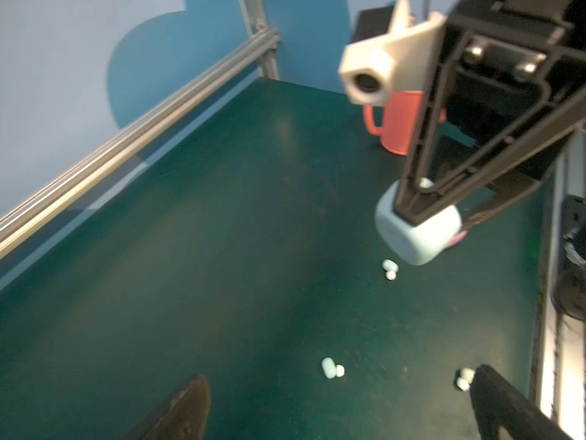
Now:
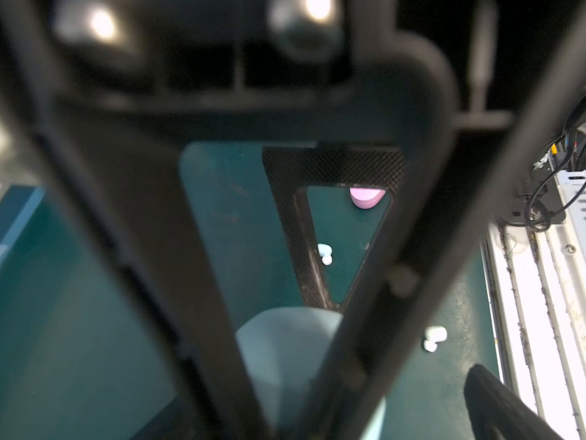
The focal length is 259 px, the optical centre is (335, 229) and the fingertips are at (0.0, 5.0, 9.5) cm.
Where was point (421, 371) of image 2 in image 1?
[446, 402]
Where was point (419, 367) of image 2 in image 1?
[446, 398]
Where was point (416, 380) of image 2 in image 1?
[439, 408]
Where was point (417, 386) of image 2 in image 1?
[440, 413]
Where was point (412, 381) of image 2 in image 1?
[436, 407]
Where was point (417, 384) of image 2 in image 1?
[440, 412]
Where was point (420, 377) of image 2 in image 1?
[444, 408]
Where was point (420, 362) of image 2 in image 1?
[448, 393]
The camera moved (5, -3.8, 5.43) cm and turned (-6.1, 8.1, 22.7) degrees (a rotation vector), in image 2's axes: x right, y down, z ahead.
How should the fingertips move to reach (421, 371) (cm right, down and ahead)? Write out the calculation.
Match in image 1: (446, 402)
Lens distortion: small
Without the rotation = (446, 402) rotated by (6.1, -8.1, -22.7) degrees = (447, 314)
Parallax in y = 314 − 371 = -57 px
Pixels from centre = 314 − 229 = 85 px
Depth = (focal length × move down − pixels from centre × move ahead) ÷ parallax = (259 × (-3.8) − 85 × 5.43) ÷ (-57) = (-984.2 − 461.55) ÷ (-57) = -1445.75 ÷ (-57) = 25.4 cm
Right of the camera ≈ 8.4 cm
Down from the camera ≈ 12.9 cm
Offset = (right, down, depth) − fingertips = (8.4, 12.9, 25.4) − (0.0, 5.0, 9.5) = (8.4, 7.9, 15.9) cm
If I closed now, would that point be between the fingertips? no
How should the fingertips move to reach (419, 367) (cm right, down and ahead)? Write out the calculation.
Match in image 1: (446, 398)
Lens distortion: small
Without the rotation = (446, 398) rotated by (6.1, -8.1, -22.7) degrees = (446, 311)
Parallax in y = 311 − 367 = -56 px
Pixels from centre = 311 − 229 = 82 px
Depth = (focal length × move down − pixels from centre × move ahead) ÷ parallax = (259 × (-3.8) − 82 × 5.43) ÷ (-56) = (-984.2 − 445.26) ÷ (-56) = -1429.46 ÷ (-56) = 25.5 cm
Right of the camera ≈ 8.3 cm
Down from the camera ≈ 12.6 cm
Offset = (right, down, depth) − fingertips = (8.3, 12.6, 25.5) − (0.0, 5.0, 9.5) = (8.3, 7.6, 16.0) cm
If I closed now, would that point be between the fingertips? no
